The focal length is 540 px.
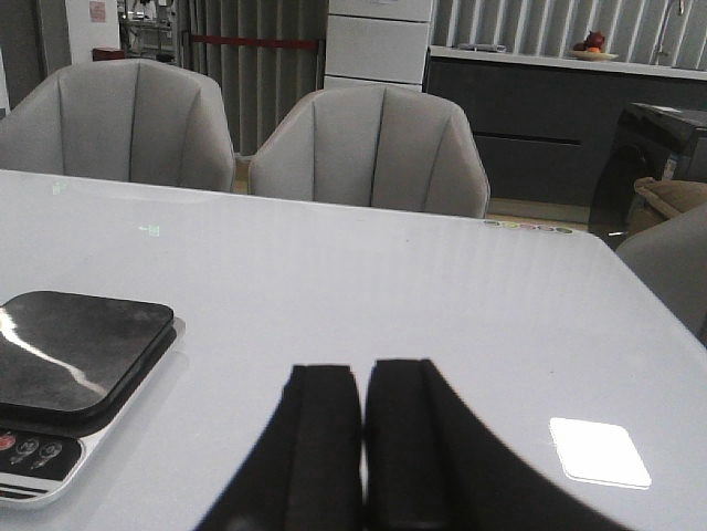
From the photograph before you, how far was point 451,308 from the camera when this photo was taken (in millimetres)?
586

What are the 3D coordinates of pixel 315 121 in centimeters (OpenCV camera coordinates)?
(-7.3, -27.5, 113.9)

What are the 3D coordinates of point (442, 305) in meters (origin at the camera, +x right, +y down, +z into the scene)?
(0.100, 0.057, 0.588)

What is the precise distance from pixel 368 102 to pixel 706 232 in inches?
26.86

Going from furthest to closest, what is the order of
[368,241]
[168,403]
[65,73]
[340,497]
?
[65,73], [368,241], [168,403], [340,497]

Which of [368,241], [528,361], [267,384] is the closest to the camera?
[267,384]

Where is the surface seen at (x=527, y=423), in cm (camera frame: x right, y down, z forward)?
(13.6, 13.0, 41.9)

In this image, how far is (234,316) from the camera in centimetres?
53.1

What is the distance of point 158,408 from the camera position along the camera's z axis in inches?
15.69

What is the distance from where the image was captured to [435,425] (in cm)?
8.7

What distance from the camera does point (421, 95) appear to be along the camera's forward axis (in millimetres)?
1149

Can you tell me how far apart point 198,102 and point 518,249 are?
2.391 feet

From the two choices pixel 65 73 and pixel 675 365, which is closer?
pixel 675 365

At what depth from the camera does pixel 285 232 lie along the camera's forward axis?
0.754 m

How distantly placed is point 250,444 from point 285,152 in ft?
2.649

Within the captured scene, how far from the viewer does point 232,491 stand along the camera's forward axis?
6.9 centimetres

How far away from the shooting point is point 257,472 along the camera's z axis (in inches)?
2.86

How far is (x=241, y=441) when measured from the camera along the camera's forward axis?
14.73 inches

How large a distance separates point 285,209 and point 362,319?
0.351 m

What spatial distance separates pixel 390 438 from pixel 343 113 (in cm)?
110.9

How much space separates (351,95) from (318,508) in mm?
1147

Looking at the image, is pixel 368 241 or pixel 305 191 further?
pixel 305 191

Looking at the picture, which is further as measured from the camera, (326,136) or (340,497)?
(326,136)
